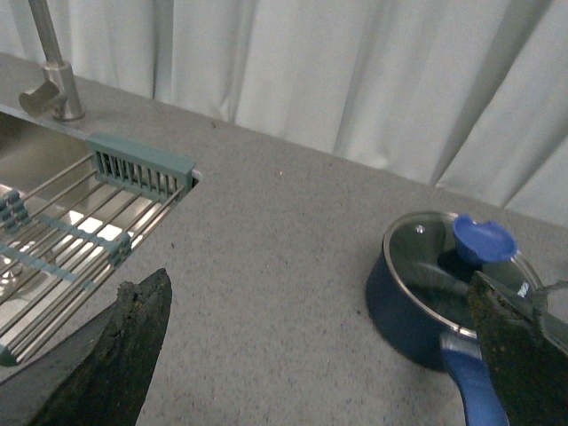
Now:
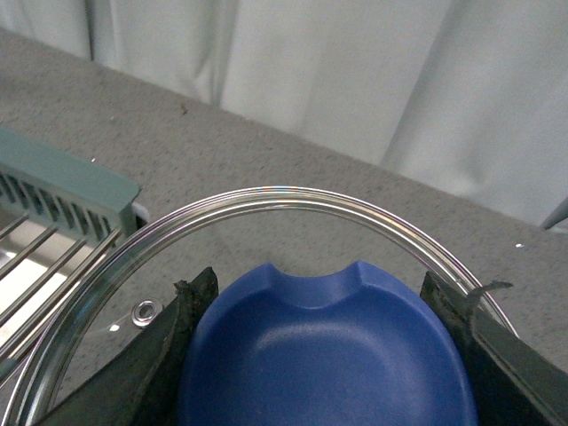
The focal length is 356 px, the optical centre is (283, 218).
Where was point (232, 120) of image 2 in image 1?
[243, 130]
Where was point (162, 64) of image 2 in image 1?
[200, 99]
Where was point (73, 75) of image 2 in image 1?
[145, 108]
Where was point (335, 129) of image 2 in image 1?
[303, 132]
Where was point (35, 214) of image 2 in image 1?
[129, 184]
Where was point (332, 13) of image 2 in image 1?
[296, 69]
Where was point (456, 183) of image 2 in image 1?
[377, 161]
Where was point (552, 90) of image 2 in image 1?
[412, 104]
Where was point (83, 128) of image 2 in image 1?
[158, 135]
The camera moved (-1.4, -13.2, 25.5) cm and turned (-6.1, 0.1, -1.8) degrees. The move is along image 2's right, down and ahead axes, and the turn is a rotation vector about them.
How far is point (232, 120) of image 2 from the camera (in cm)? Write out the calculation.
Same point in image 1: (243, 130)
Lens distortion: small
With the camera's turn undone = (243, 130) rotated by (6.1, -0.1, 1.8) degrees = (245, 87)
Disparity in y = 87 − 120 = -33 px
Pixels from centre = 87 − 218 = -131 px
Depth = (focal length × move down − pixels from centre × move ahead) ÷ disparity = (356 × (-13.2) − (-131) × 25.5) ÷ (-33) = (-4699.2 − (-3340.5)) ÷ (-33) = -1358.7 ÷ (-33) = 41.2 cm
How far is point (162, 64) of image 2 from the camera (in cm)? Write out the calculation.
Same point in image 1: (200, 99)
Lens distortion: small
With the camera's turn undone = (200, 99) rotated by (6.1, -0.1, 1.8) degrees = (200, 52)
Disparity in x = 200 − 162 = 38 px
Pixels from centre = 200 − 283 = -83 px
Depth = (focal length × move right − pixels from centre × move ahead) ÷ disparity = (356 × (-1.4) − (-83) × 25.5) ÷ 38 = (-498.4 − (-2116.5)) ÷ 38 = 1618.1 ÷ 38 = 42.6 cm
